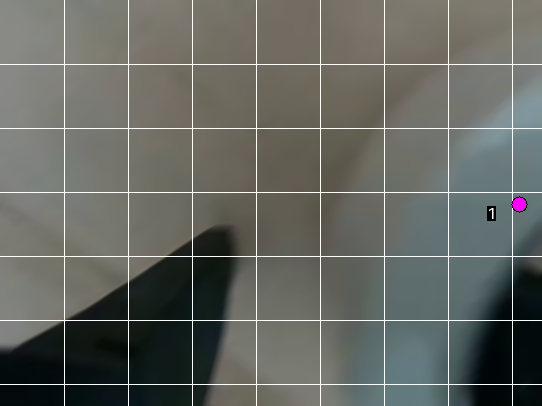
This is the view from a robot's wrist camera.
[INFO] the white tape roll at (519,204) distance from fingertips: 43 millimetres
